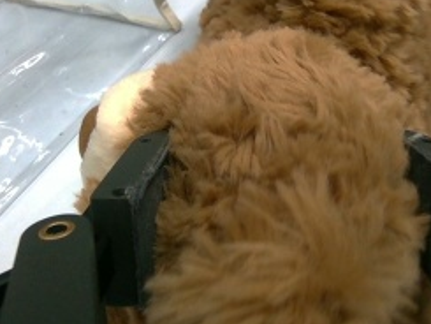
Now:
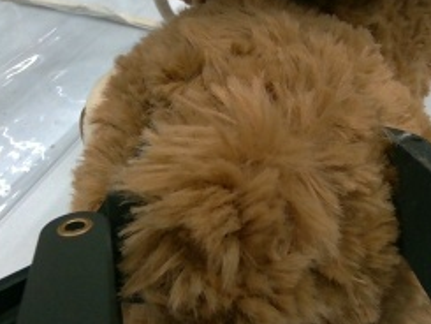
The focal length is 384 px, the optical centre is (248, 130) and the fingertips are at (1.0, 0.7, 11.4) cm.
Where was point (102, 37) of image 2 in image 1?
[105, 35]
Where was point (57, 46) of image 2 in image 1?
[62, 44]
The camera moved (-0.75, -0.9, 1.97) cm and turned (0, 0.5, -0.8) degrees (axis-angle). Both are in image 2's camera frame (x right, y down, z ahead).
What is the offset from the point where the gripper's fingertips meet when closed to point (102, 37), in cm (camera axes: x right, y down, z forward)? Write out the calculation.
Same point in image 1: (105, 35)
Lens distortion: small
With the camera's turn undone = (105, 35) rotated by (0, -0.5, 0.8) degrees = (103, 33)
Disparity in y = 33 - 37 = -4 px, too small to triangulate
Depth ≈ 31.9 cm
Right of the camera = (x - centre x) · depth / focal length = (102 - 248) · 31.9 / 384 = -12.1 cm
Down from the camera = (y - centre y) · depth / focal length = (37 - 130) · 31.9 / 384 = -7.7 cm
From the fingertips = (right, down, depth) - fingertips = (-12.1, -7.7, 31.9) - (1.0, 0.7, 11.4) = (-13.1, -8.4, 20.5) cm
Would closing now pinch that exact spot? no
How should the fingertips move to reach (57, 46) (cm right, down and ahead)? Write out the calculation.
Same point in image 1: (62, 44)
Lens distortion: small
With the camera's turn undone = (62, 44) rotated by (0, -0.5, 0.8) degrees = (59, 41)
Disparity in y = 41 - 46 = -5 px, too small to triangulate
Depth ≈ 31.2 cm
Right of the camera ≈ -15.7 cm
Down from the camera ≈ -6.9 cm
From the fingertips = (right, down, depth) - fingertips = (-15.7, -6.9, 31.2) - (1.0, 0.7, 11.4) = (-16.7, -7.6, 19.8) cm
Would closing now pinch that exact spot? no
